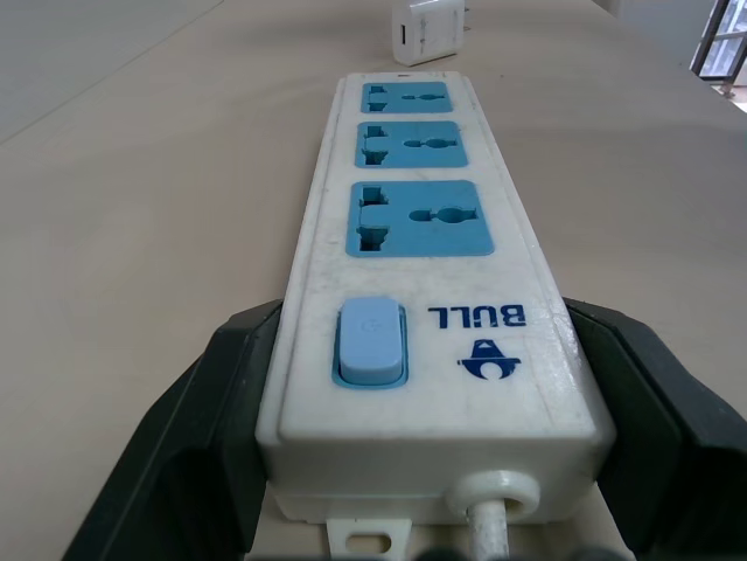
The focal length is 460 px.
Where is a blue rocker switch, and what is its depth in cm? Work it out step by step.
Pixel: (371, 341)
Edges: (335, 343), (406, 343)
Span in the image = 406 - 335 = 71 px
True span ≈ 1.2 cm
Distance from the camera = focal length × true span / span in the image = 460 × 1.2 / 71 = 7.8 cm
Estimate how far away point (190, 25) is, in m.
0.395
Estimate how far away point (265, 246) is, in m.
0.157
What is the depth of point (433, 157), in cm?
13.7
